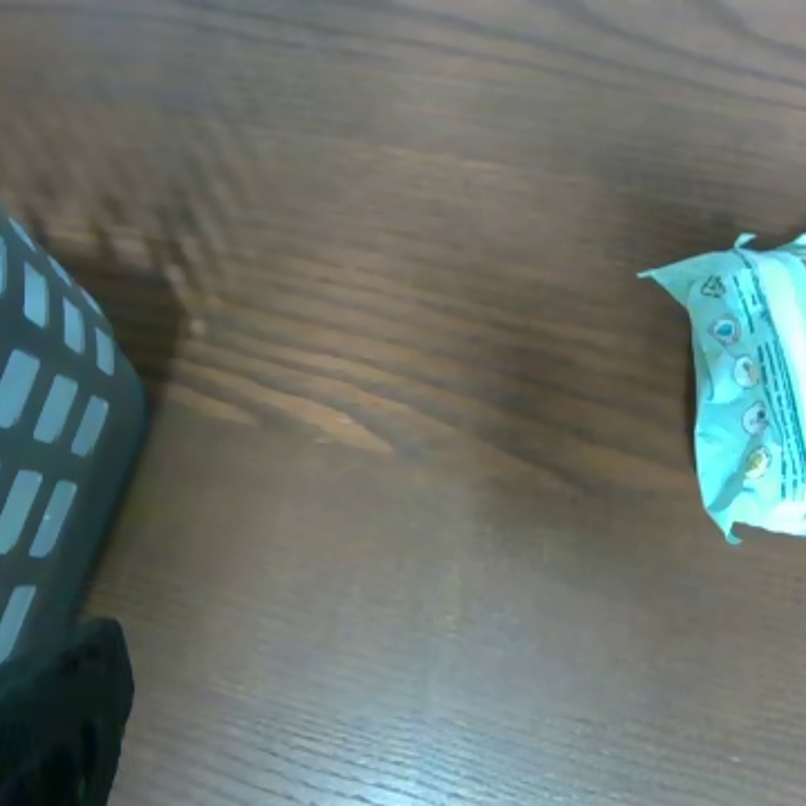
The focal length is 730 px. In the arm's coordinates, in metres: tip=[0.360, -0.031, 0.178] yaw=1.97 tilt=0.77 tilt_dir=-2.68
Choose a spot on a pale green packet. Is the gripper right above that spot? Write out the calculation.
Pale green packet: at (798, 473)
Where the gripper would land: (505, 647)
Offset right in the picture ≈ 0.101 m
Offset up in the picture ≈ 0.057 m
Picture right, in the arm's axes = (cos(yaw), sin(yaw)) = (cos(1.97), sin(1.97)) = (-0.389, 0.921)
Picture up, in the arm's axes = (-sin(yaw), cos(yaw)) = (-0.921, -0.389)
Move = offset right × picture right + offset up × picture up = 0.101 × (-0.389, 0.921) + 0.057 × (-0.921, -0.389) = (-0.092, 0.071) m
Target = tip + move = (0.360, -0.031) + (-0.092, 0.071) = (0.268, 0.040) m
Length of the move = √((-0.092)² + 0.071²) = 0.116 m
Lined up (within 0.02 m)? 0.116 ≥ 0.02, so no
